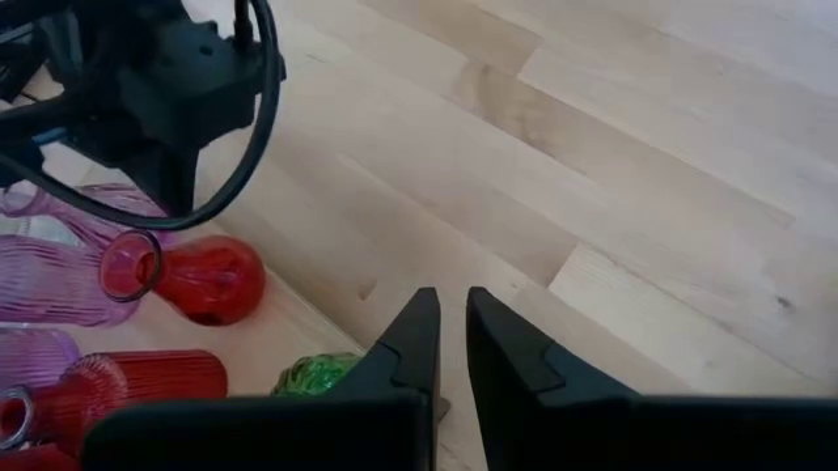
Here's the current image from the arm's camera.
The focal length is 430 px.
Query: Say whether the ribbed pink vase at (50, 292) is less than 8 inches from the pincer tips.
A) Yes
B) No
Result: B
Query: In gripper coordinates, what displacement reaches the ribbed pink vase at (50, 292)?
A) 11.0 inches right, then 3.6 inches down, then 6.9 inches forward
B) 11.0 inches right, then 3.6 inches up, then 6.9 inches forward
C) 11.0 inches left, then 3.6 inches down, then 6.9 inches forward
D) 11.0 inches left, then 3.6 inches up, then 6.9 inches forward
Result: C
